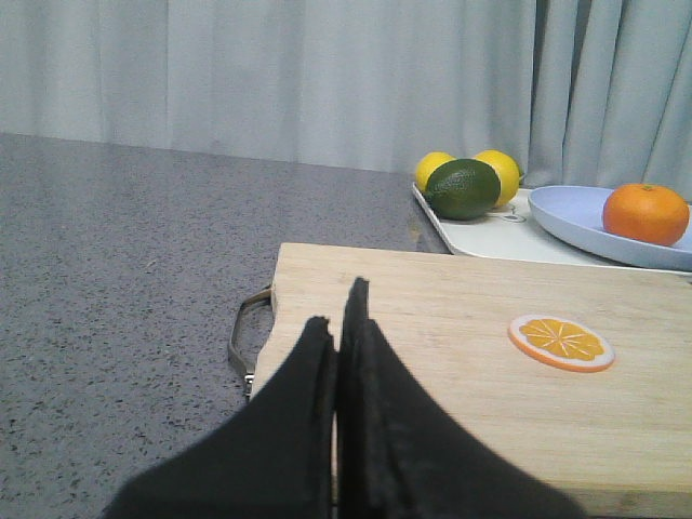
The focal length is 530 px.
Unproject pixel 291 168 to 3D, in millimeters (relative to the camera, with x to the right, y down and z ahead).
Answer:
(-77, -93, 734)

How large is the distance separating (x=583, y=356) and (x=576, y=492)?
100mm

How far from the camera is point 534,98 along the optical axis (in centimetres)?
75.2

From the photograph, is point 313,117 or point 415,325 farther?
point 313,117

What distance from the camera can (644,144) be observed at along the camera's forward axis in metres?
0.79

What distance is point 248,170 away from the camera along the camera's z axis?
701mm

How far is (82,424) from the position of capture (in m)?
0.23

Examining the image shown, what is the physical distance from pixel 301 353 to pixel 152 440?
0.16m

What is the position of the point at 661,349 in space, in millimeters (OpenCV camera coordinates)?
(187, 68, 319)

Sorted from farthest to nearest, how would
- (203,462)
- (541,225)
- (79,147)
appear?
(79,147)
(541,225)
(203,462)

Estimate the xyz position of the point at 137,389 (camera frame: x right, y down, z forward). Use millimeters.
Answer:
(-101, 74, 257)

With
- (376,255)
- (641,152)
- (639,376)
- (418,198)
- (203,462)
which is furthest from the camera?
(641,152)

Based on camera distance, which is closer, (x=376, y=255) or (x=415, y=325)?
(x=415, y=325)

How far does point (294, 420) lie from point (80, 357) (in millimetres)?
243

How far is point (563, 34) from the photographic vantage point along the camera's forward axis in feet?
2.35

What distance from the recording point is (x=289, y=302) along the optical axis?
326 millimetres

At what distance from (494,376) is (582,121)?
1.994 feet

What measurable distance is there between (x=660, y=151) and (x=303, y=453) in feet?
2.86

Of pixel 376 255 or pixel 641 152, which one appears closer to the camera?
pixel 376 255

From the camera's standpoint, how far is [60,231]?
435 millimetres

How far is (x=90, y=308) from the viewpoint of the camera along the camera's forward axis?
32.4 centimetres

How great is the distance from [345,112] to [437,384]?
545 mm

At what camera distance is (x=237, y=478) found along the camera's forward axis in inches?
2.35
